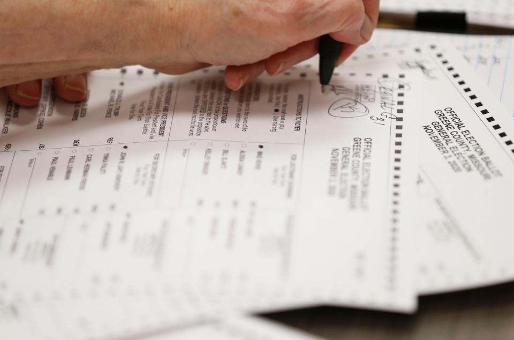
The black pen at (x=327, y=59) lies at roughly 38.3 cm from the camera.
